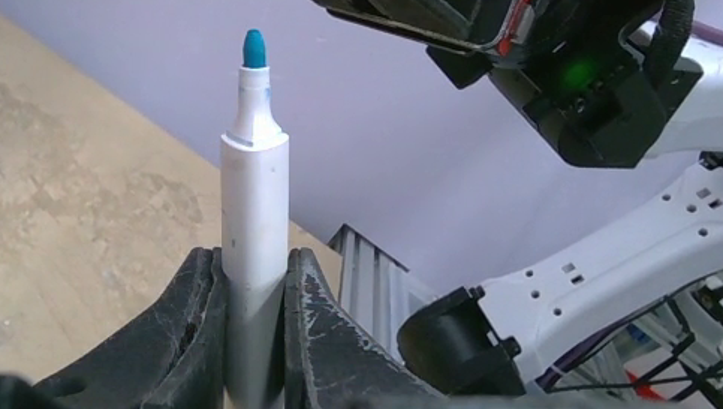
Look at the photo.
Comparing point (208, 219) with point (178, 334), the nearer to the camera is point (178, 334).
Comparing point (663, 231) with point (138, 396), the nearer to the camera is point (138, 396).
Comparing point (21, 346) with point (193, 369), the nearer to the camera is point (193, 369).
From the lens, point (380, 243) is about 79.7 centimeters away.
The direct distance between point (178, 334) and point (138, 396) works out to 2.3 centimeters.
